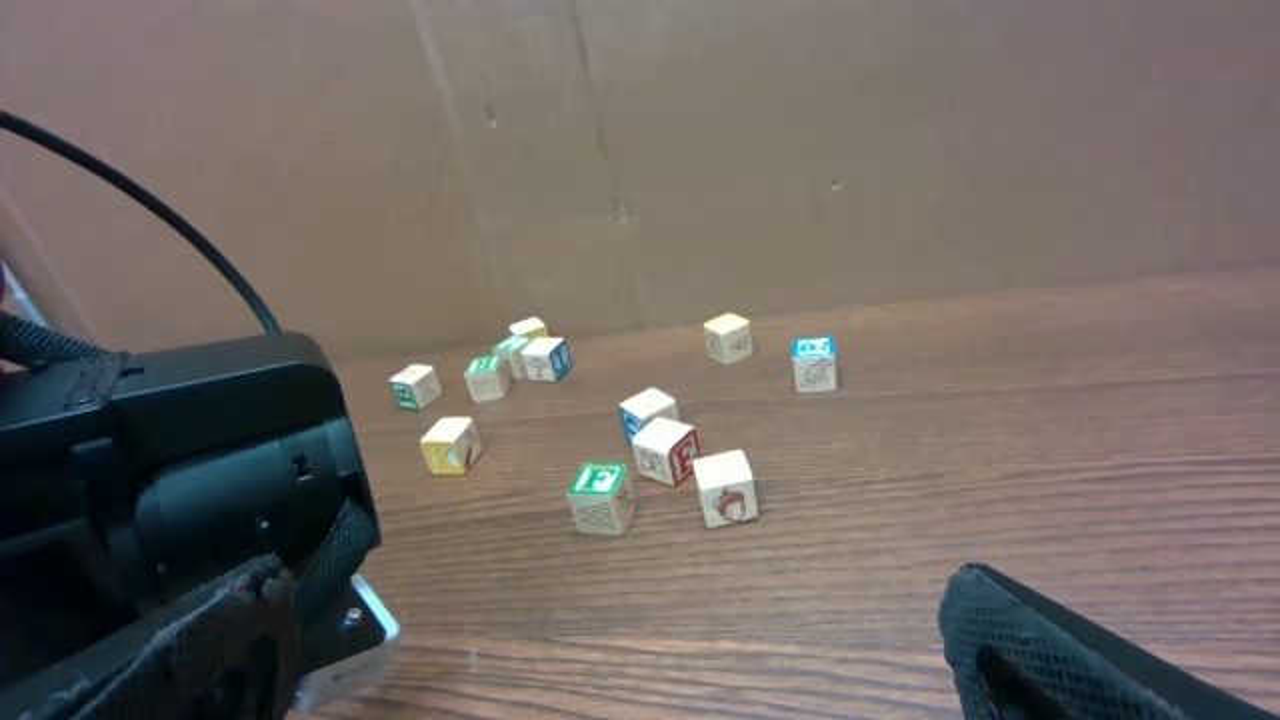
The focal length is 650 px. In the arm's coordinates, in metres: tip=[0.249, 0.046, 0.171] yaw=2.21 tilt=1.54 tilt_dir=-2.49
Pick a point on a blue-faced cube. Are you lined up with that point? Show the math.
Blue-faced cube: at (811, 349)
Going straight down, the gripper lands: below the image
Gap right in the image ≈ 0.097 m
Gap up in the image ≈ 0.364 m
Image right, in the arm's axes = (cos(yaw), sin(yaw)) = (cos(2.21), sin(2.21)) = (-0.597, 0.803)
Image up, in the arm's axes = (-sin(yaw), cos(yaw)) = (-0.803, -0.597)
Move = gap right × image right + gap up × image up = 0.097 × (-0.597, 0.803) + 0.364 × (-0.803, -0.597) = (-0.350, -0.139) m
New position = tip + move = (0.249, 0.046) + (-0.350, -0.139) = (-0.101, -0.093) m
Length of the move = √((-0.350)² + (-0.139)²) = 0.377 m
Lined up (within 0.02 m)? 0.377 ≥ 0.02, so no
